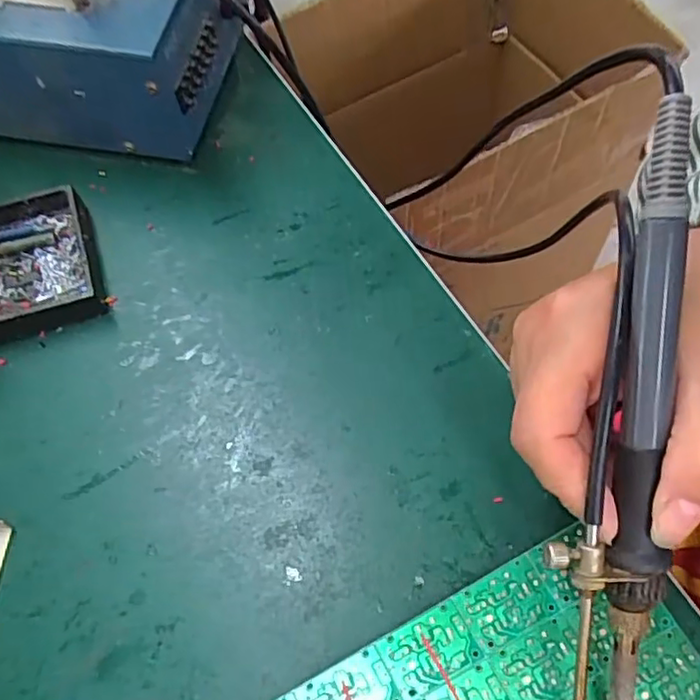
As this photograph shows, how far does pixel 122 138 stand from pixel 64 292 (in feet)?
0.329

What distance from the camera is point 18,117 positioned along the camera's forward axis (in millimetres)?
384

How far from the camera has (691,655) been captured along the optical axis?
0.728 ft

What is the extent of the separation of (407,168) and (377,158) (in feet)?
0.189

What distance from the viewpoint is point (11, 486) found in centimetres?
29.2

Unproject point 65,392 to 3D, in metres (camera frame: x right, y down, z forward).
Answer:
(-0.140, 0.023, 0.316)

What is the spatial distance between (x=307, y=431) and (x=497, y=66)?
834 mm

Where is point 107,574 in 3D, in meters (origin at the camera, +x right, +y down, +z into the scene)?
(-0.105, 0.099, 0.268)

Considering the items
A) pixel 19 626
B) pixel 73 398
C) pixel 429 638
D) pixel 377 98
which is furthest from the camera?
pixel 377 98

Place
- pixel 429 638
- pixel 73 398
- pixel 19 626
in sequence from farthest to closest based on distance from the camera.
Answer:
pixel 73 398 → pixel 19 626 → pixel 429 638

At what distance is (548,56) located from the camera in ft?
3.228

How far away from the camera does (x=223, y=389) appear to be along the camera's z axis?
0.310 meters

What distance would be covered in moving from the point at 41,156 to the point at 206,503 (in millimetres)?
247

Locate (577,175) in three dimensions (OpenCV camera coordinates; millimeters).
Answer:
(253, -187, 715)

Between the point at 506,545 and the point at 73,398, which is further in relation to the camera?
the point at 73,398

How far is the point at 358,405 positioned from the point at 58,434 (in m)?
0.144

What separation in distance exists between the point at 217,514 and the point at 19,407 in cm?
11.7

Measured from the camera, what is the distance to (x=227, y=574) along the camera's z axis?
0.264 metres

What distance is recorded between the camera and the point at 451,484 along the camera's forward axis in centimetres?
27.6

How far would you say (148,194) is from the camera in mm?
381

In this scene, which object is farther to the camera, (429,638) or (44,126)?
(44,126)

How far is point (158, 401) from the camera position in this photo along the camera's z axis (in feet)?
1.013

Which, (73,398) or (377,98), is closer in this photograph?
(73,398)
